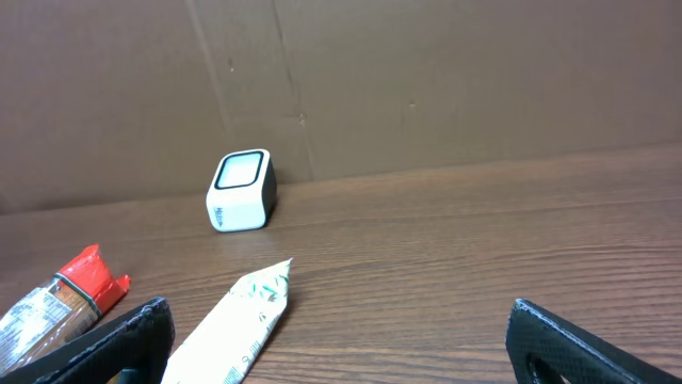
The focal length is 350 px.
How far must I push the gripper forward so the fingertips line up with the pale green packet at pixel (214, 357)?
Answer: About 12.6cm.
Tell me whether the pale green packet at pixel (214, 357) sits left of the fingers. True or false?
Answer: True.
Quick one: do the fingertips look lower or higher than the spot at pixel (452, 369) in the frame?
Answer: Higher.
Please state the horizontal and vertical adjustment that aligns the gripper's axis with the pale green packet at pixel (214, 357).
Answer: Left by 10.1cm / down by 16.9cm.
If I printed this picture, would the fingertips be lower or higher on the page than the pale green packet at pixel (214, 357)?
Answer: Higher.
